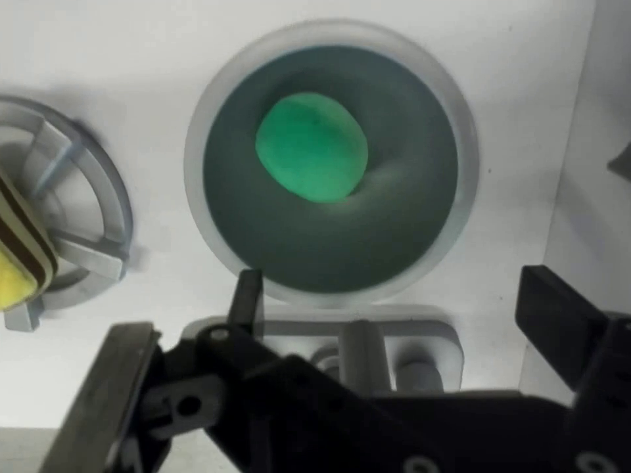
The distance from the camera to the green soft ball-like toy at (313, 146) is 27.0 cm.
The actual distance between point (444, 39) and the sink at (399, 244) is close to 11.2 cm.
In this photo, of point (444, 39) and the sink at (399, 244), the one closer to the camera is point (444, 39).
